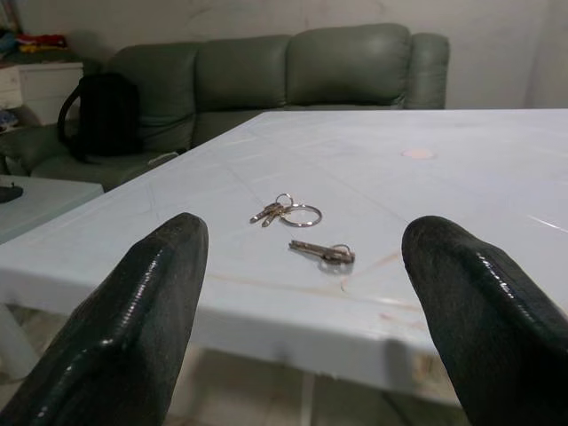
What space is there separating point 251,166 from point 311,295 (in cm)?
30.0

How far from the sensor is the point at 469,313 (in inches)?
2.77

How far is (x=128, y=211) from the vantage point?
38.6 cm

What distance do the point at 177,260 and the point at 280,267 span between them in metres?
0.201

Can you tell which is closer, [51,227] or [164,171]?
[51,227]

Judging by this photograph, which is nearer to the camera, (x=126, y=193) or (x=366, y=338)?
(x=366, y=338)

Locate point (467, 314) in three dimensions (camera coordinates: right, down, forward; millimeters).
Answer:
(37, 21, 71)

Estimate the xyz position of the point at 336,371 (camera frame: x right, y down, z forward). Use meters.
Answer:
(0.030, 0.092, 0.203)

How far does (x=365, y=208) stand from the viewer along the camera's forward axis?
358 mm

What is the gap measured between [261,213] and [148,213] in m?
0.123

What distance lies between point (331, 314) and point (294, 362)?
36 millimetres

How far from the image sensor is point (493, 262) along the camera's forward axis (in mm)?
70

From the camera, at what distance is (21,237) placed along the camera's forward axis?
338 mm

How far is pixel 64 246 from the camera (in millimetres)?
322

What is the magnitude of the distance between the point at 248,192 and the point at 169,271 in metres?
0.348

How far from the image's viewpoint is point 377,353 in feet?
0.648

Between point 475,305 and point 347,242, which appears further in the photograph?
point 347,242

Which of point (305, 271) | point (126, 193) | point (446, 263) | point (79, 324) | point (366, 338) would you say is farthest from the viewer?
point (126, 193)

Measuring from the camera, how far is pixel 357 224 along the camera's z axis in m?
0.327

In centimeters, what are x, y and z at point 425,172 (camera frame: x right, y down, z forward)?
(17.8, -4.7, 44.8)

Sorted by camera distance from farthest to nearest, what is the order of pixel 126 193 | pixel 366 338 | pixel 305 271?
1. pixel 126 193
2. pixel 305 271
3. pixel 366 338

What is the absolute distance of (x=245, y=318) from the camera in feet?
0.745
